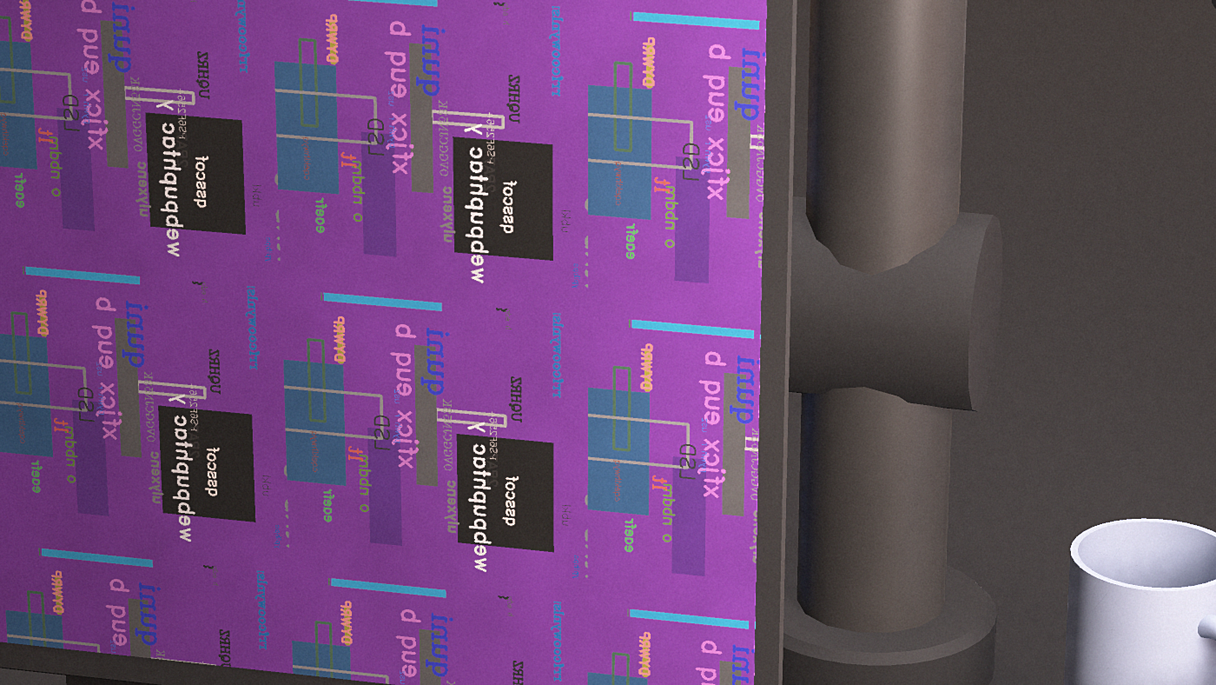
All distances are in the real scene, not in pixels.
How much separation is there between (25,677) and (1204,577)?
1.691 ft

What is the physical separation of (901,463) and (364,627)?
12.10 inches

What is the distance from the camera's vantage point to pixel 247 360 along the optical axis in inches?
56.34

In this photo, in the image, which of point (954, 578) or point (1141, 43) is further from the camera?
point (1141, 43)

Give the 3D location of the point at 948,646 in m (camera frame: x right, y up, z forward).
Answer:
(0.146, -0.130, 1.695)

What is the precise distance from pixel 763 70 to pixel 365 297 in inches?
6.77

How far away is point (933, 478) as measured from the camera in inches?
66.45

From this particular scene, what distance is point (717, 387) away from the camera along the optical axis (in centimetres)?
139.3

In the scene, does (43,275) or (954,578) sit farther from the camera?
(954,578)

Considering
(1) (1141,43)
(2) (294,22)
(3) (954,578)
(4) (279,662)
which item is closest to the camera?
(2) (294,22)

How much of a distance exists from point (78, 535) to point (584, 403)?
207 millimetres

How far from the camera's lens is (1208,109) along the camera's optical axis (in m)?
2.46

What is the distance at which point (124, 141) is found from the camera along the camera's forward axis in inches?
55.50

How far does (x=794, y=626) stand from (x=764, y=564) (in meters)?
0.30

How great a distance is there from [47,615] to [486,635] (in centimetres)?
17.2

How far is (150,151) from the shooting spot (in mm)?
1409

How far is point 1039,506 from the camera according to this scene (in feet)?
6.27

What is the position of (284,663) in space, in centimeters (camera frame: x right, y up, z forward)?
(-12.1, -12.0, 147.5)

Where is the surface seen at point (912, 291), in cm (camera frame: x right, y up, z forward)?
(12.6, 2.1, 163.6)

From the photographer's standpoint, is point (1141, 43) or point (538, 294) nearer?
point (538, 294)

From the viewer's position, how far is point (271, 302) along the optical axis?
4.660 feet

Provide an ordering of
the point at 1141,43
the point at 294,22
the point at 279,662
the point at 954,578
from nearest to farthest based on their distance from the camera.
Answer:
the point at 294,22 → the point at 279,662 → the point at 954,578 → the point at 1141,43

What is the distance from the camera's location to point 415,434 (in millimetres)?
1427
